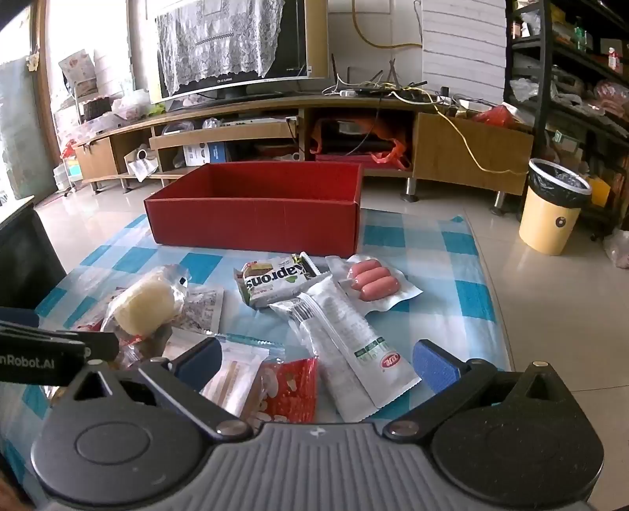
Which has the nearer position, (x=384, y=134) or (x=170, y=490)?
(x=170, y=490)

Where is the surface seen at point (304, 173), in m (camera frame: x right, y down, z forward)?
(-0.021, -0.166, 0.468)

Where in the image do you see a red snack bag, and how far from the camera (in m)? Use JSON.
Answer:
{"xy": [289, 388], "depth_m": 0.192}

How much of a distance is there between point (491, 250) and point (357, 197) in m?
0.714

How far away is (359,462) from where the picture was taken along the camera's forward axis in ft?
0.148

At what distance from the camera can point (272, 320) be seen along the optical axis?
27.1cm

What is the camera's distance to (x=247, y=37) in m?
0.899

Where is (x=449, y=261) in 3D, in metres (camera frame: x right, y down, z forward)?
(0.162, -0.015, 0.334)

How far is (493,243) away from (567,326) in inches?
15.24

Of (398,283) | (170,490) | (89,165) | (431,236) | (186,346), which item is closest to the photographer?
(170,490)

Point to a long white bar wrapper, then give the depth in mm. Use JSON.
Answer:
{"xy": [349, 346], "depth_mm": 228}

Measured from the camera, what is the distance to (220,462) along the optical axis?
0.043 m

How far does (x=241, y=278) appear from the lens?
0.982 ft

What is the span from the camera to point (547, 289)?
2.173ft

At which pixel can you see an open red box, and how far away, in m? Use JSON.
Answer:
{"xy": [256, 219], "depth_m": 0.332}

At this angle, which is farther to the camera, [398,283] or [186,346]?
[398,283]

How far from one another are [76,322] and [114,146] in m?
1.489

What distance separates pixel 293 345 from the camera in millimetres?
248

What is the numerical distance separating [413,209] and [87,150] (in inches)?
71.55

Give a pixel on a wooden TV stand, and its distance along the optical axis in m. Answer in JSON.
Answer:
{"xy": [274, 130], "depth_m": 0.923}

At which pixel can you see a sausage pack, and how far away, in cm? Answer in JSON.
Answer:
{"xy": [374, 281], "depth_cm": 29.5}

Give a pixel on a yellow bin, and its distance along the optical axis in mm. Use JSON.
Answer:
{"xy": [550, 208], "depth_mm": 691}

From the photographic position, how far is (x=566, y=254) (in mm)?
785
